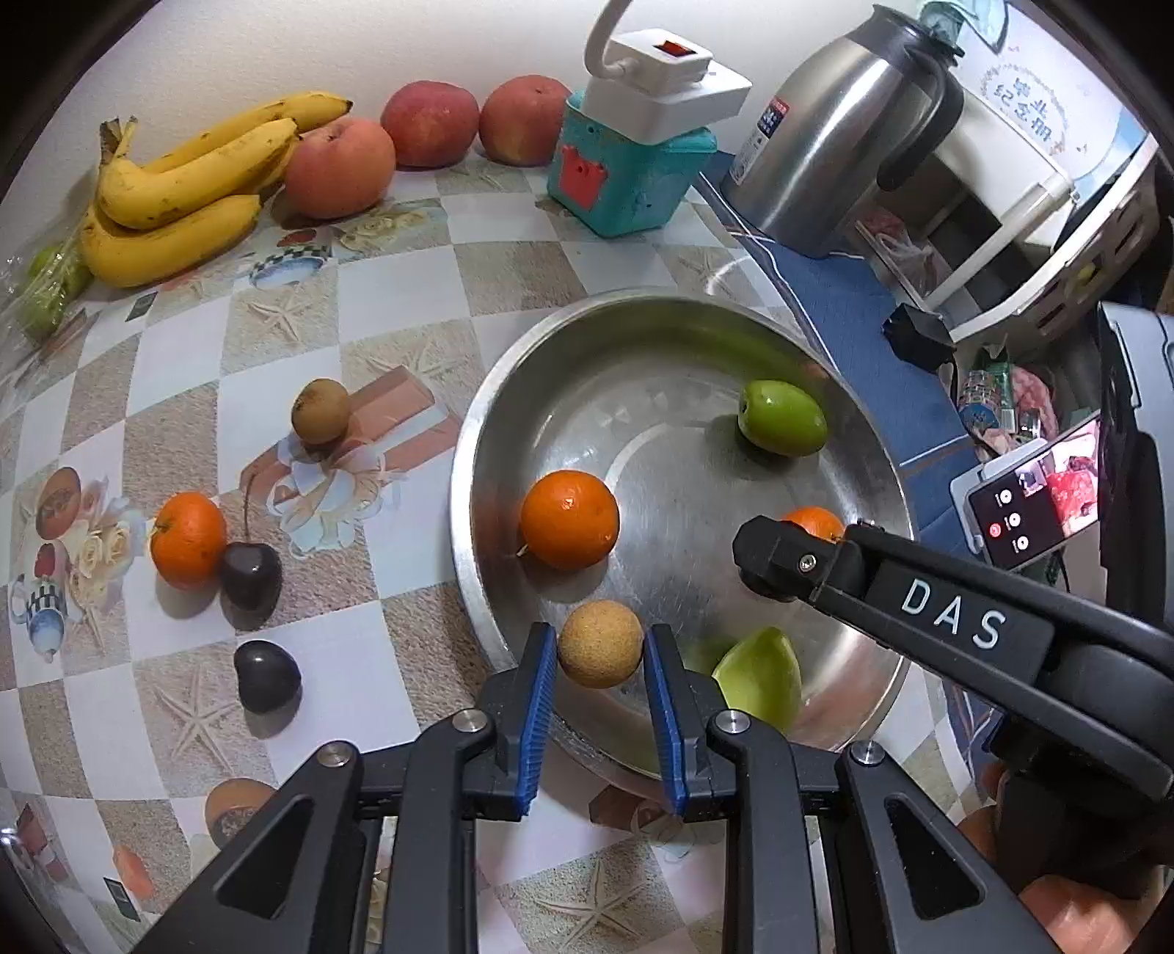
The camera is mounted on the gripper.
<question>Hey, how wide's the orange seen at (569, 521)?</question>
<answer>0.035 m</answer>
<question>How much distance separates the camera from the small brown fruit seen at (320, 419)?</question>
<answer>0.146 m</answer>
<question>Give me the direct distance from the small brown fruit seen at (320, 419) to the teal box seen at (625, 187).</question>
<answer>0.206 m</answer>
